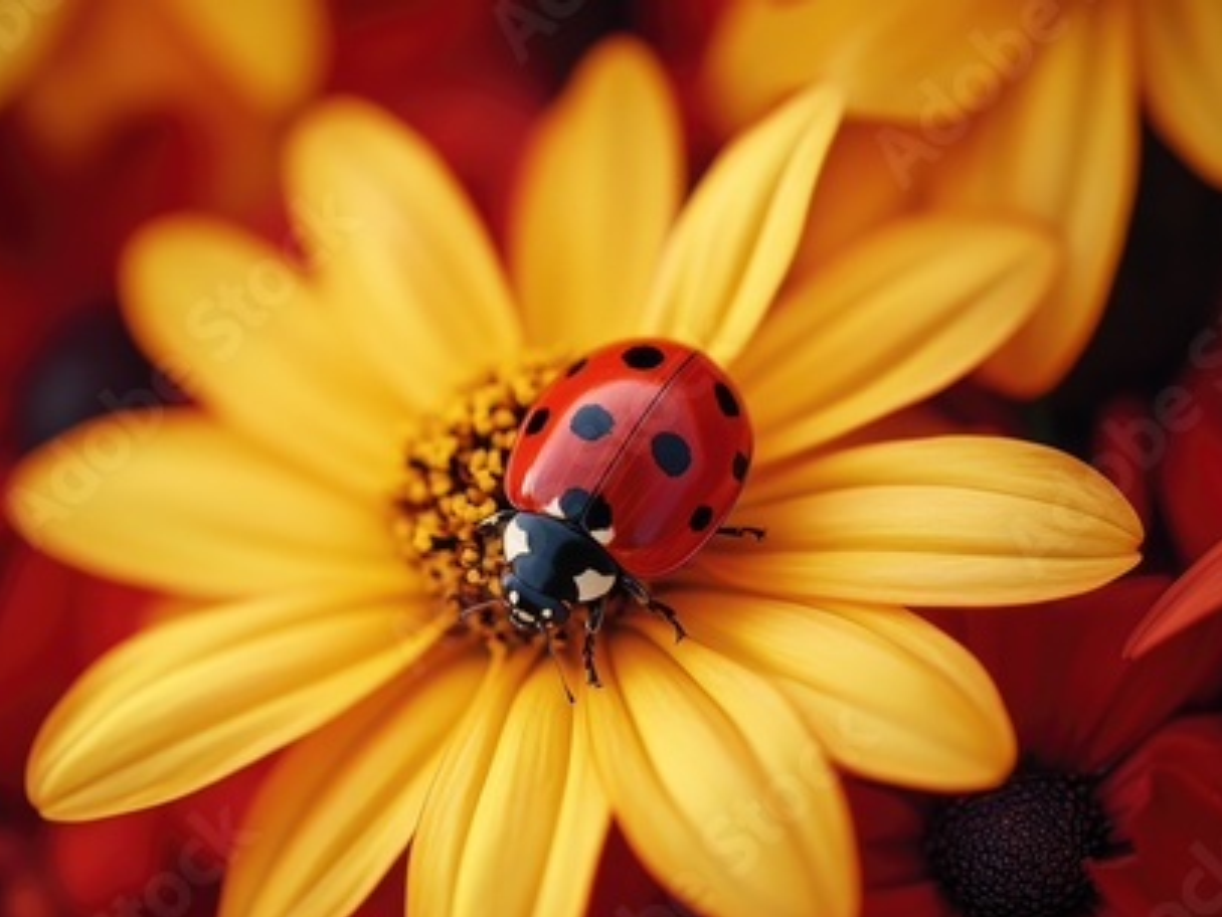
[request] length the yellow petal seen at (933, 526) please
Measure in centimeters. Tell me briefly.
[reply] 1 cm end to end.
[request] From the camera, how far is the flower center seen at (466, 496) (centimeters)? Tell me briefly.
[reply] 7 cm.
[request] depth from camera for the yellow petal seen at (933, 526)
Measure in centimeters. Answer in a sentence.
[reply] I'd estimate 7 cm.
